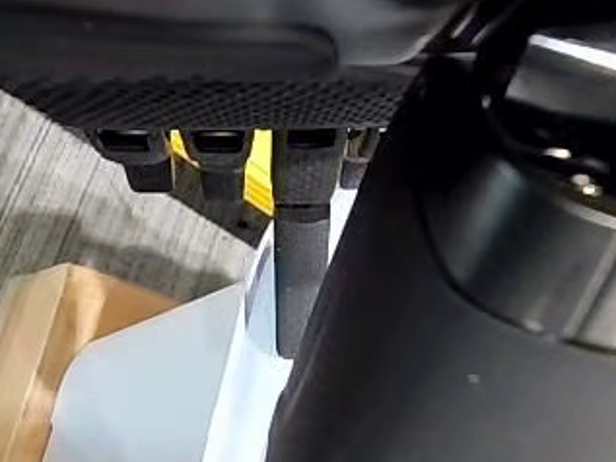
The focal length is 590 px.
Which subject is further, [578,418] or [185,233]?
[185,233]

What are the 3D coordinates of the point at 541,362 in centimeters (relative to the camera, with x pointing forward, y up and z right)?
(6.6, -1.4, 2.5)

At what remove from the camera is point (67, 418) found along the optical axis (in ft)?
1.39

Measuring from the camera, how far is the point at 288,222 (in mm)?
152

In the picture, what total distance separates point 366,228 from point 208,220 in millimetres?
662

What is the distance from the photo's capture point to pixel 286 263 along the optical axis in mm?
162

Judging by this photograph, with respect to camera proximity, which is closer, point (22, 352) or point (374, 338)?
point (374, 338)

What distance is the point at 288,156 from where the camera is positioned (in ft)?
0.42

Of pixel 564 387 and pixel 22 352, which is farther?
pixel 22 352

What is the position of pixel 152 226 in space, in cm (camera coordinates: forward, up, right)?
(67.5, 0.5, -18.1)

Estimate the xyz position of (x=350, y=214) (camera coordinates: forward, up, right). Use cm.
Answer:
(7.8, 0.2, 0.6)

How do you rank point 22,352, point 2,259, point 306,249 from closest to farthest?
point 306,249, point 22,352, point 2,259

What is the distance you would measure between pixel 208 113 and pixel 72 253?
1.883 feet

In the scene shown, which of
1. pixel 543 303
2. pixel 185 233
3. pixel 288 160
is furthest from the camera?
pixel 185 233

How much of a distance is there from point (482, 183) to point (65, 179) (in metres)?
0.62

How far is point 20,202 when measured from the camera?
583 mm

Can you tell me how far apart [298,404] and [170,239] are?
2.030 feet

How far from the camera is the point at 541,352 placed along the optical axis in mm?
66

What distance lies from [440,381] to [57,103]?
0.07 metres

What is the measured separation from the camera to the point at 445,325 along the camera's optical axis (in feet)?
0.22

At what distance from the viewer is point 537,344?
0.214 feet

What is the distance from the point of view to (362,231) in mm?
75

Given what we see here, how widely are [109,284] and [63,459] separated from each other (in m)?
0.14
